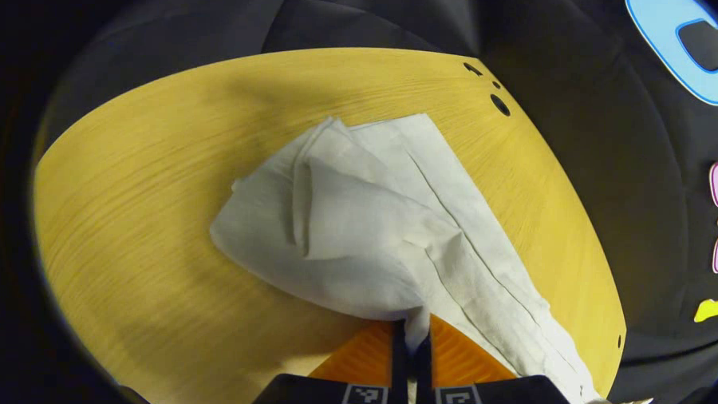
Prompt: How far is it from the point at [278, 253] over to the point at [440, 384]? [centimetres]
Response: Approx. 9.4 centimetres.

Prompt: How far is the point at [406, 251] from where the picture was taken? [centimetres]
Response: Approx. 15.1 centimetres.

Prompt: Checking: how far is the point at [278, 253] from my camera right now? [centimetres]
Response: Approx. 11.7 centimetres.

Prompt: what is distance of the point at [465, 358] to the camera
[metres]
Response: Approx. 0.076 metres.

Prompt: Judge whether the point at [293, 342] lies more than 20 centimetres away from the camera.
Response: No.

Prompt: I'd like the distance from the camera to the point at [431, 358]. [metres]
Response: Approx. 0.079 metres.

